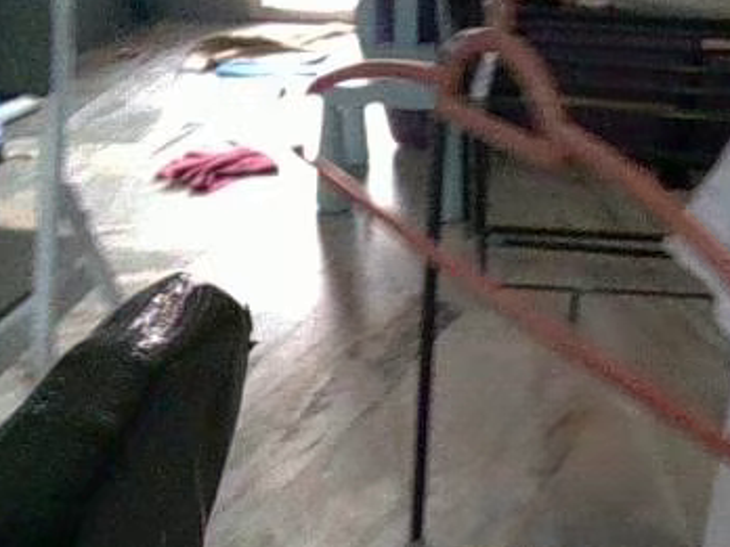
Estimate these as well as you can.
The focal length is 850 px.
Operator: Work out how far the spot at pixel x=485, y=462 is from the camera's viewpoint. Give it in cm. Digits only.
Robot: 107.6
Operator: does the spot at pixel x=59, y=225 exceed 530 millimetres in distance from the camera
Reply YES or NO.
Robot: YES
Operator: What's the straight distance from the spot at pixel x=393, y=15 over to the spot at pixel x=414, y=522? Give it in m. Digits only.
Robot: 1.074
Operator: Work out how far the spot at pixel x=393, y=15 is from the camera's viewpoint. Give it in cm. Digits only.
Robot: 165.9
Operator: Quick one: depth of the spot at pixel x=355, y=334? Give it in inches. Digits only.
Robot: 51.8
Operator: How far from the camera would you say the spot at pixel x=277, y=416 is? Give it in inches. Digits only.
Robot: 45.9
